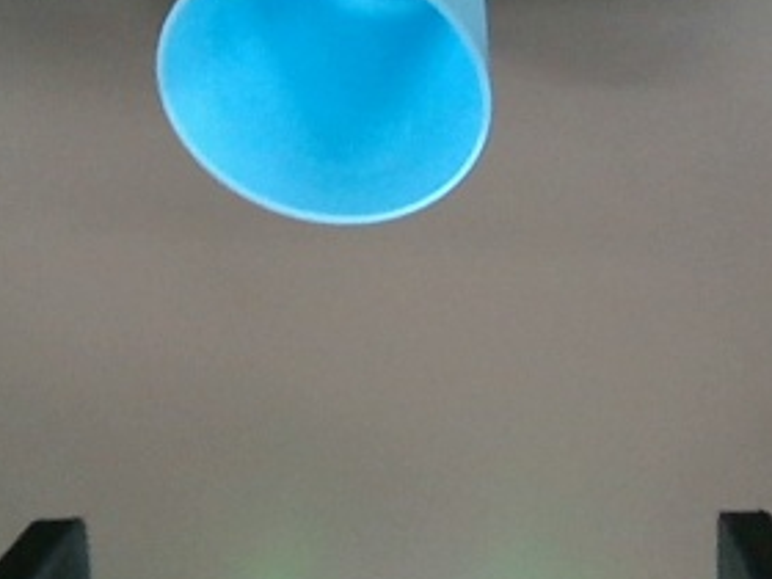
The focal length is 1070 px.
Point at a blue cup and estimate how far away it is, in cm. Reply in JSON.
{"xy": [326, 51], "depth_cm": 31.1}
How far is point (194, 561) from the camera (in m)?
0.537
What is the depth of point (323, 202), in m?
0.270
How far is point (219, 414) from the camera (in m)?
0.457
